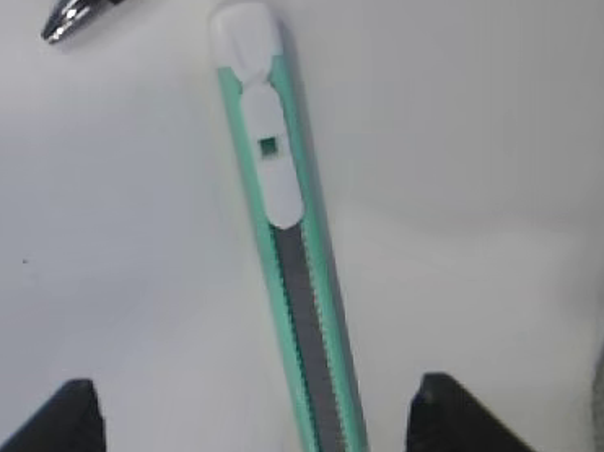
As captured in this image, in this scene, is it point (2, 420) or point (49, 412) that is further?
point (2, 420)

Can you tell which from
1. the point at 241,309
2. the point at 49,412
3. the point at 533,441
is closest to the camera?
the point at 49,412

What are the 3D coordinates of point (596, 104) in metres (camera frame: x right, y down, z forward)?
(0.073, -0.030, 0.203)

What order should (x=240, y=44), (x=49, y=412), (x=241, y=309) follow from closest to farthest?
(x=49, y=412)
(x=240, y=44)
(x=241, y=309)

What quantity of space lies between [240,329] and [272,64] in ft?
0.221

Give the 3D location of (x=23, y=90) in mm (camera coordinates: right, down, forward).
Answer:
(-64, -31, 180)

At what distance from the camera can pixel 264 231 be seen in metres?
0.192

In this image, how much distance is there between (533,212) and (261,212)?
2.77 inches

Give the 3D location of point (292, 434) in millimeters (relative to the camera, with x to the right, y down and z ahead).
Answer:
(-3, 56, 212)

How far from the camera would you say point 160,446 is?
20.7 centimetres

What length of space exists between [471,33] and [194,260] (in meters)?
0.086

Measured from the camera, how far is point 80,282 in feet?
0.633

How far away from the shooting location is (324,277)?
19.7 centimetres

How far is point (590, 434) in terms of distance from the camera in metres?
0.225

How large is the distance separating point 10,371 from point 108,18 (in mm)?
89

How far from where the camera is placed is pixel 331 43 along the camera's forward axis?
189 millimetres

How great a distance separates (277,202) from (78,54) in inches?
2.23

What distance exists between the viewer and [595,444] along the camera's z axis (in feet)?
0.727

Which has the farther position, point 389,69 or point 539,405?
point 539,405

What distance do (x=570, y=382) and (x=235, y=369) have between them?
0.091 metres

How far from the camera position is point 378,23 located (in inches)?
7.47

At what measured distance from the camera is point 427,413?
106 millimetres
